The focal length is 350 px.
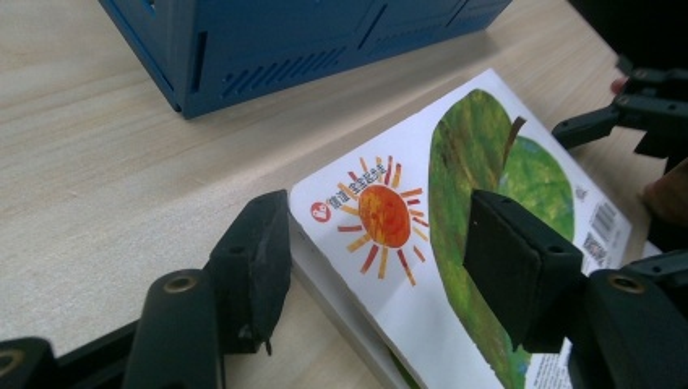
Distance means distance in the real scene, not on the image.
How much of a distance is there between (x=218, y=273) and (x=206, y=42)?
7.0 cm

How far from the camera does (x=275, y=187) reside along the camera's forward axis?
0.135 meters

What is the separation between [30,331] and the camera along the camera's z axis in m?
0.087

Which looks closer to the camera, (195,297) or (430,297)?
(195,297)

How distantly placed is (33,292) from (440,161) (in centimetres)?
15.2

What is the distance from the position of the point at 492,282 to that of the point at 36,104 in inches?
5.68

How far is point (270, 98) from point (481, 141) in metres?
0.110

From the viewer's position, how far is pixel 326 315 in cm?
12.2

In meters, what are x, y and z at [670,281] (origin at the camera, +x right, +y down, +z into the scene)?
(0.158, 0.042, 0.169)

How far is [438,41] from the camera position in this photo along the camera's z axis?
0.233 m

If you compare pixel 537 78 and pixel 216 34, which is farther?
pixel 537 78

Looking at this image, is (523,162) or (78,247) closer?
(78,247)

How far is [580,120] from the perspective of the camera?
0.727ft

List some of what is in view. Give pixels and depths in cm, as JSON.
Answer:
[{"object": "orange sun", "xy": [383, 214], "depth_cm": 13.7}]

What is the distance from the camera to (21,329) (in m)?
0.087

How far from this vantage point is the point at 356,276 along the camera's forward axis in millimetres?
121

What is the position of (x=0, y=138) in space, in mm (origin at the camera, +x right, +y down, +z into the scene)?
(-100, -16, 102)

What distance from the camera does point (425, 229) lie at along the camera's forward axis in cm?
13.9
